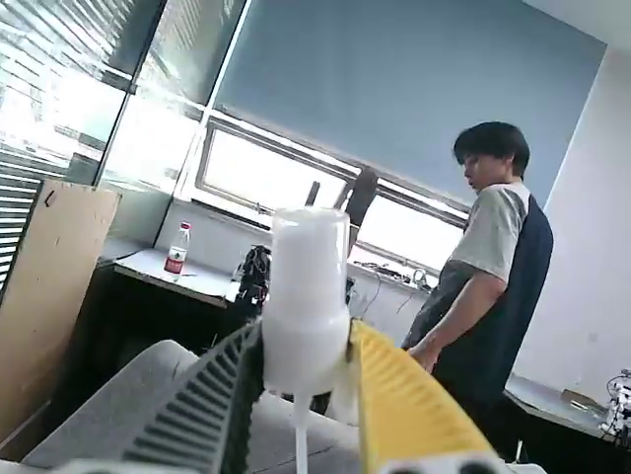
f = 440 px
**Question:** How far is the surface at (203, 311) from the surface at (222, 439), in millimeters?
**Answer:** 1772 mm

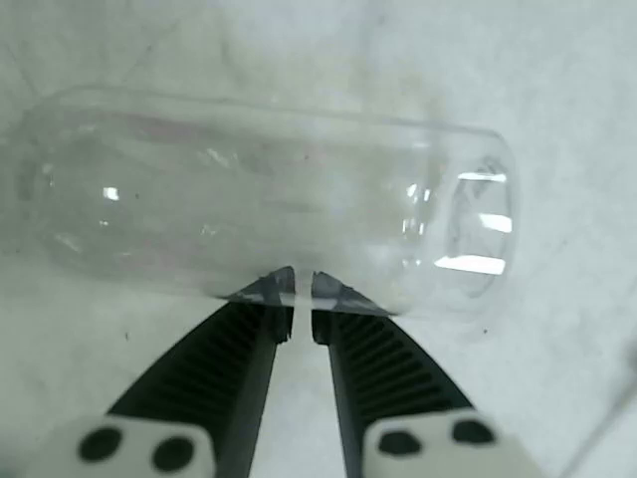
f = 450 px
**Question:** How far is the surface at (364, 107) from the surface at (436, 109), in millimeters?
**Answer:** 18 mm

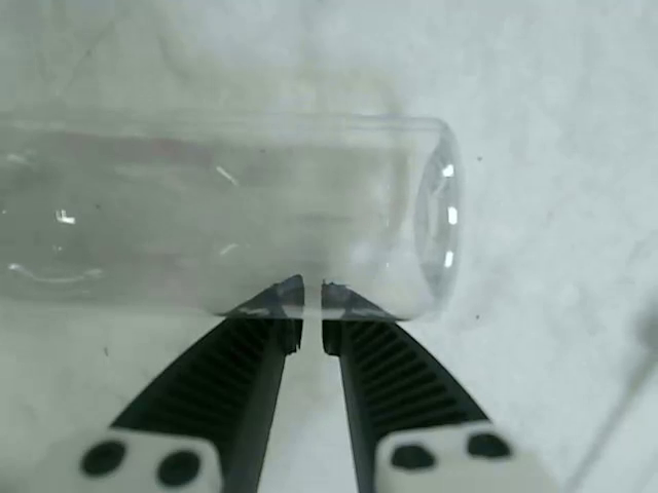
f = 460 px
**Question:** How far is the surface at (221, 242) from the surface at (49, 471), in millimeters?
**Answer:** 66 mm

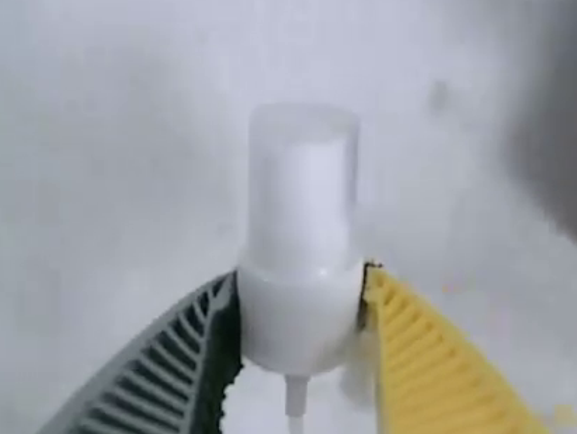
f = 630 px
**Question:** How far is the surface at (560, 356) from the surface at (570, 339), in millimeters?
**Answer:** 6 mm

